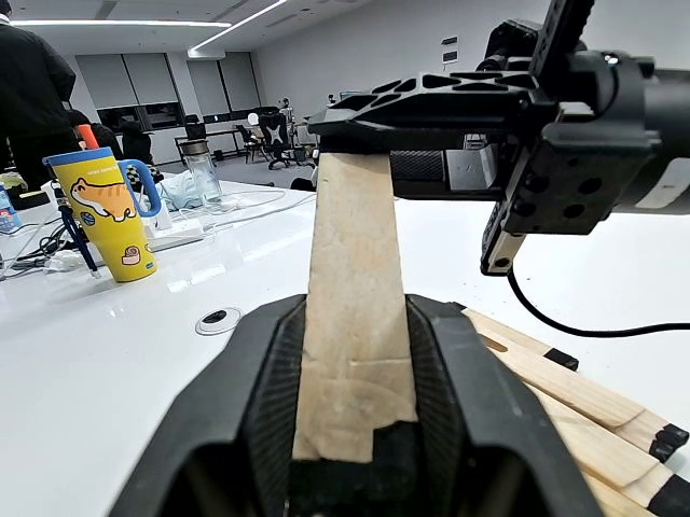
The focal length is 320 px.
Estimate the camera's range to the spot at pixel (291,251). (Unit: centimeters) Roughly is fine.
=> I'd estimate 59cm.
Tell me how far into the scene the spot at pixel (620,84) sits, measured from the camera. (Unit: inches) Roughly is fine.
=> 5in from the camera.
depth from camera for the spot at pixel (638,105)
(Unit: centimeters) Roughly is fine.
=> About 12cm from the camera.
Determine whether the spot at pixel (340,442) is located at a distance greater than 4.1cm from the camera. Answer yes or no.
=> yes
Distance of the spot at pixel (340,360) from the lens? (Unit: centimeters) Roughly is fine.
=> Depth: 8cm.
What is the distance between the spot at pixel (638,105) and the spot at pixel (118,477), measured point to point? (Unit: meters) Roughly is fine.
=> My estimate is 0.37m.
